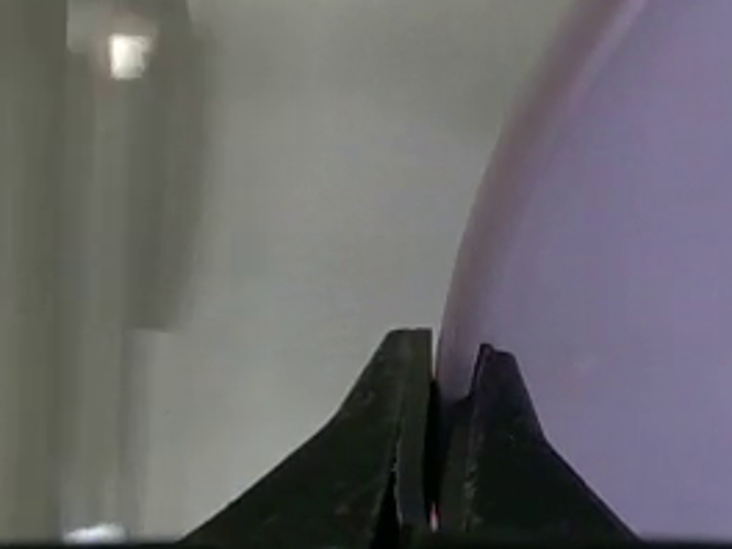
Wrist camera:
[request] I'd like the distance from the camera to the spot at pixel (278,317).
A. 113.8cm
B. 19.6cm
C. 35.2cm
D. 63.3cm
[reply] C
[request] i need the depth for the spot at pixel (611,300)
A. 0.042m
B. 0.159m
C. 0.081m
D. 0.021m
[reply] B
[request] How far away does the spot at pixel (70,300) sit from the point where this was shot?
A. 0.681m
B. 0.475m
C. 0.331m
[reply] C
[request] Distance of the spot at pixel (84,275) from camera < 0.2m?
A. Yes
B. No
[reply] B
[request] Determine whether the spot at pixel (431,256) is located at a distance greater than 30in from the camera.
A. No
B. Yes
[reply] A
